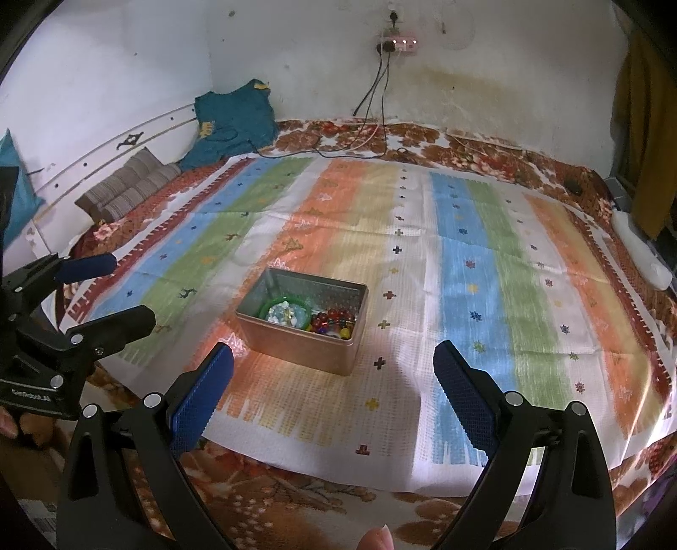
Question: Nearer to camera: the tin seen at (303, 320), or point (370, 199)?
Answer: The tin seen at (303, 320).

